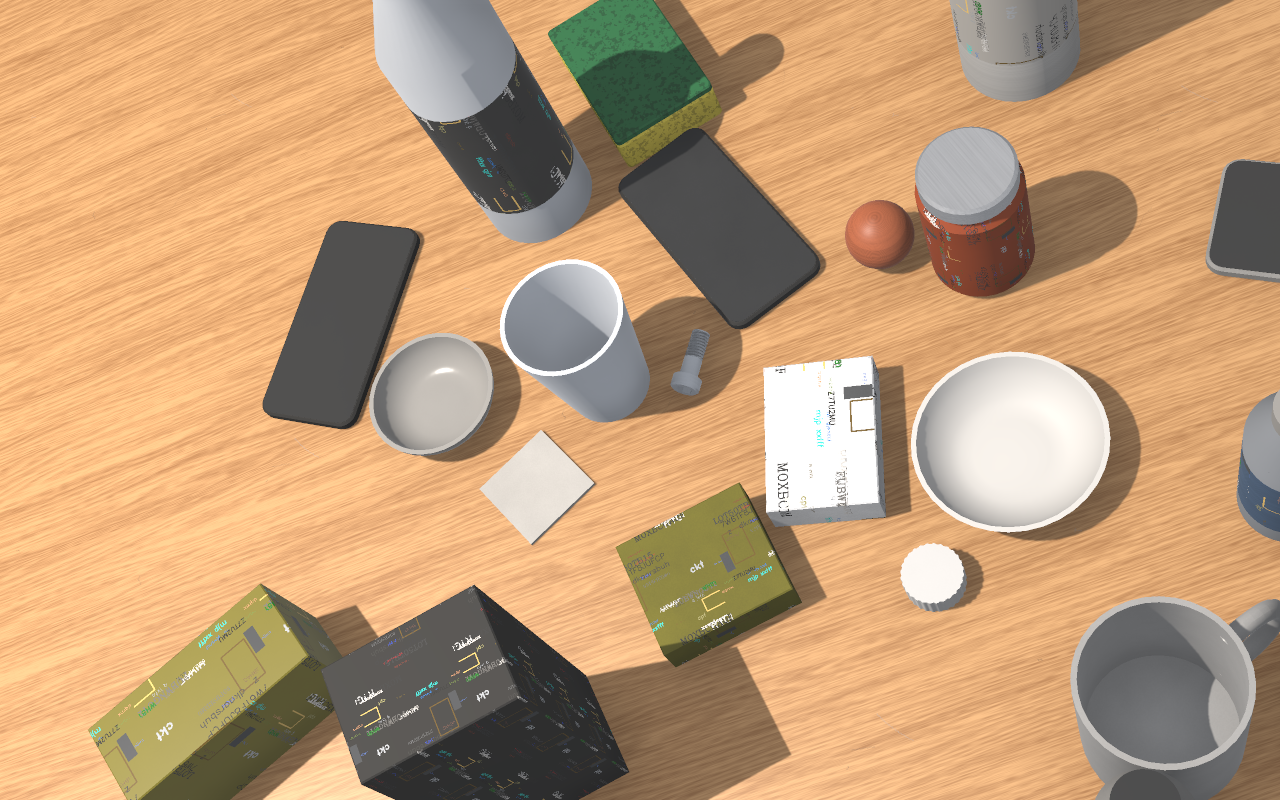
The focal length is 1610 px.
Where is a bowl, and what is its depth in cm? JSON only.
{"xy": [431, 394], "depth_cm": 106.7}
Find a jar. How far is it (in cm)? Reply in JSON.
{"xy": [975, 211], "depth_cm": 89.7}
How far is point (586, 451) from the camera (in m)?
1.02
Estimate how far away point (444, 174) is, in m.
1.14
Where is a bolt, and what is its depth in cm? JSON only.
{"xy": [691, 364], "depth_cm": 100.8}
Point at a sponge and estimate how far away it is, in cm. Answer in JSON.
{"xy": [635, 75], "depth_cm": 108.8}
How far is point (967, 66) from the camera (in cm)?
103.3
